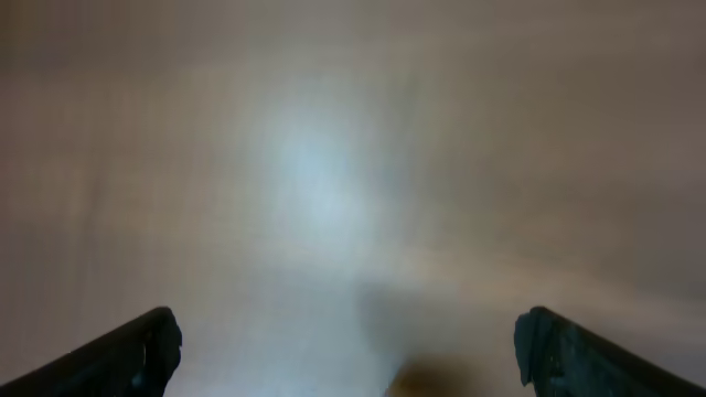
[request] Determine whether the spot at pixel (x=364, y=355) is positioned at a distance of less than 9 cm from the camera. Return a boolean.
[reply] false
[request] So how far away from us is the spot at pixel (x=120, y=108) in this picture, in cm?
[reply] That's 23.1 cm.
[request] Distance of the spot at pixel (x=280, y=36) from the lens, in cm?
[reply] About 19.6 cm from the camera.
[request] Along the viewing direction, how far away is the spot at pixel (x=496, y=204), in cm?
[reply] That's 15.3 cm.
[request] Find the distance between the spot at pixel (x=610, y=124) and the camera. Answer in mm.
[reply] The camera is 142 mm from the spot at pixel (x=610, y=124).
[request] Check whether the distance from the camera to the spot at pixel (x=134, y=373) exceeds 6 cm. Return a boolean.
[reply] true
